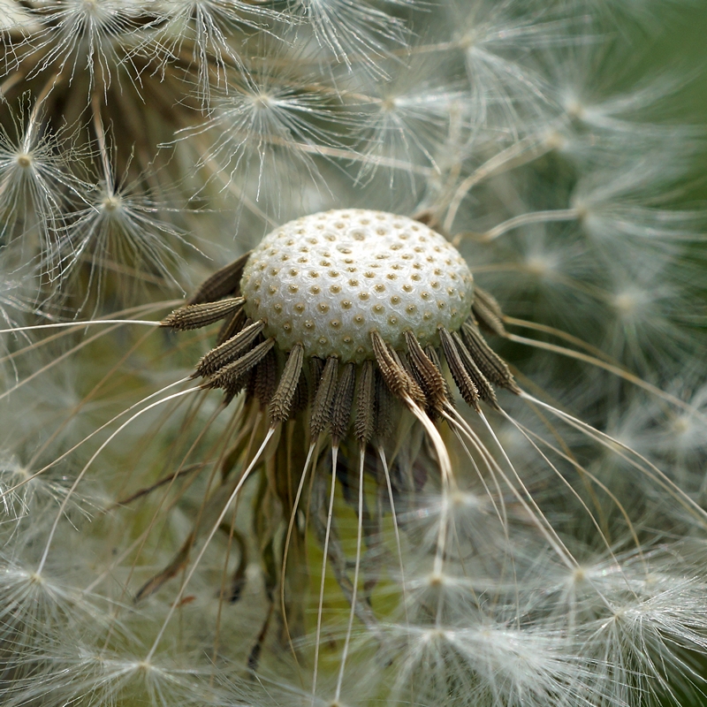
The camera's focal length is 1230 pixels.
Input: How far away does the white dome of receptacle sit from the point where this was shot?
Output: roughly 2.5 inches
Input: Estimate depth: the spot at pixel (326, 330).
Output: roughly 2.5 inches
Input: Now find how far the spot at pixel (120, 552) is from the white dome of receptacle at (354, 283).
Output: roughly 1.0 inches
Input: How far away from the viewer does the spot at pixel (63, 239) sit?
Output: roughly 2.7 inches
Input: Estimate, in the real 3D scene, the distance from the spot at pixel (326, 330) to the spot at pixel (63, 239).
Output: roughly 0.7 inches
Input: Depth to the spot at pixel (120, 552), please.
Output: roughly 2.9 inches
Input: What is the distance between the camera and the spot at pixel (301, 335)?
Output: roughly 2.5 inches
